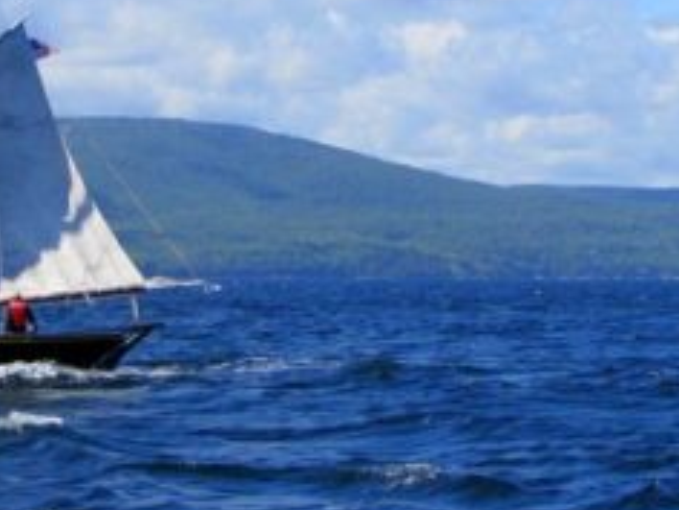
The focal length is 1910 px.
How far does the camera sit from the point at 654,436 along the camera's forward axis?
162 feet

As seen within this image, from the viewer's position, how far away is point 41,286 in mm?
65307

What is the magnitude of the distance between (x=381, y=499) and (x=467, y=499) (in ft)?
5.41

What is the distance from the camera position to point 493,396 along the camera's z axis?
63102 millimetres

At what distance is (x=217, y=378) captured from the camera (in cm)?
7018

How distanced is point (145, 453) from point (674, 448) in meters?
12.6

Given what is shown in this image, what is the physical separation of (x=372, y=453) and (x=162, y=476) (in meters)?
6.21

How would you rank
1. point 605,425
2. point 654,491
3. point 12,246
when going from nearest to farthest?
point 654,491 < point 605,425 < point 12,246

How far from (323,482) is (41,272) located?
91.6 ft

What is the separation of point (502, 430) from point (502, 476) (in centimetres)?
1061

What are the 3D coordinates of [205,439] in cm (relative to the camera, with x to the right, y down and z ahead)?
(-339, 466, 4833)

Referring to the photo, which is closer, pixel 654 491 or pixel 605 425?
pixel 654 491

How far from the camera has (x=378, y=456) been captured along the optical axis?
4397 cm

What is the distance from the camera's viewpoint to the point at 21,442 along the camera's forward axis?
4647cm

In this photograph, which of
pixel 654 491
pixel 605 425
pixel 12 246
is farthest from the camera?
pixel 12 246

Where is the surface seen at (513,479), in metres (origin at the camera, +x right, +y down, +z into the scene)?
(3.56, 4.61, 39.62)

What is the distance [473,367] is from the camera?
261 feet

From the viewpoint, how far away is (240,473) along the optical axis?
40950 millimetres

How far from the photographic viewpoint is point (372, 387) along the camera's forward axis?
66.5m

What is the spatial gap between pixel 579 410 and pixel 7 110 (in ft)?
69.3

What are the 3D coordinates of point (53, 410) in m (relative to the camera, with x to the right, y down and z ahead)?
(-8.29, 4.50, 55.02)
